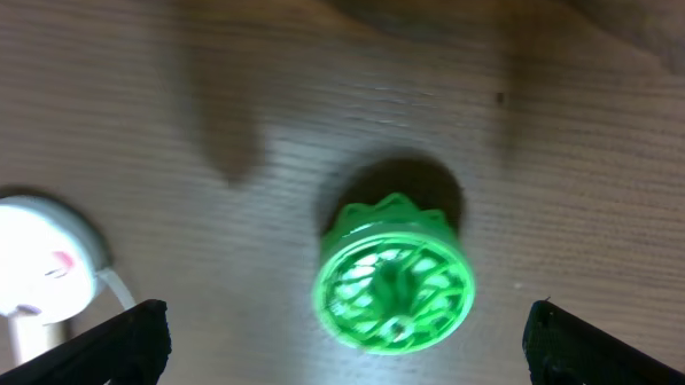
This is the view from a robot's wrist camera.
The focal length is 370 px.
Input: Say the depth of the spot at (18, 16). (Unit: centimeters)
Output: 10.2 centimeters.
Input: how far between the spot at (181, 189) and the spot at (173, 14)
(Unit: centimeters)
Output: 5.5 centimeters.
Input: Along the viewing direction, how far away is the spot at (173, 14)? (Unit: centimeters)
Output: 10.1 centimeters.
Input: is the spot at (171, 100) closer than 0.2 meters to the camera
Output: Yes.
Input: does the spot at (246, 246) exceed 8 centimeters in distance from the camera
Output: Yes.
